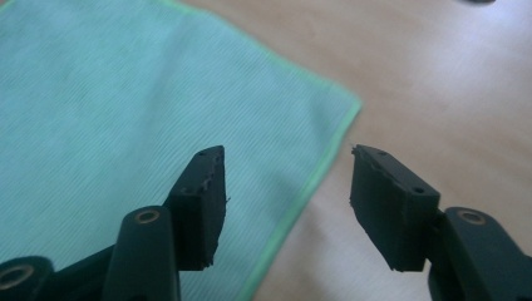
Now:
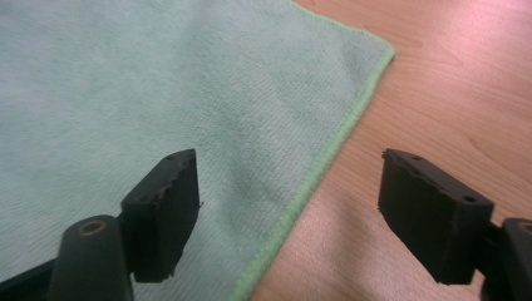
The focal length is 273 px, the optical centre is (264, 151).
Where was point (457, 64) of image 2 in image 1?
[419, 120]
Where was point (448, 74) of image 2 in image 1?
[410, 131]
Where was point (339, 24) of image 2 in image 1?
[309, 75]
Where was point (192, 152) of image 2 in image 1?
on the gripper
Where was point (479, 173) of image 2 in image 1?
hidden
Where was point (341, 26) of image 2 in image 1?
[311, 77]
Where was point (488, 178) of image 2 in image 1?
hidden
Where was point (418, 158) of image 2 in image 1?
on the gripper
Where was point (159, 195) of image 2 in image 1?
on the gripper
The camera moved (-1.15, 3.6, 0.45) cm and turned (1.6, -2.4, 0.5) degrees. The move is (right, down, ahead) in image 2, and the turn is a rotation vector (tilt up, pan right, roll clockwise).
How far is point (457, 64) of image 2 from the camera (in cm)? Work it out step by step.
Same point in image 1: (419, 120)
Lens distortion: small
Corrected for the turn = (419, 120) rotated by (-1.6, 2.4, -0.5) degrees = (434, 126)
Disparity in y = 126 - 64 = 62 px
Pixels from centre = 126 - 151 = -25 px
Depth = (focal length * move down - pixels from centre * move ahead) / disparity = (273 * 3.6 - (-25) * 0.45) / 62 = (982.8 - (-11.25)) / 62 = 994.05 / 62 = 16.0 cm
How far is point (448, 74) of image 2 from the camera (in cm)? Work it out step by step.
Same point in image 1: (410, 131)
Lens distortion: small
Corrected for the turn = (410, 131) rotated by (-1.6, 2.4, -0.5) degrees = (425, 137)
Disparity in y = 137 - 74 = 63 px
Pixels from centre = 137 - 151 = -14 px
Depth = (focal length * move down - pixels from centre * move ahead) / disparity = (273 * 3.6 - (-14) * 0.45) / 63 = (982.8 - (-6.3)) / 63 = 989.1 / 63 = 15.7 cm
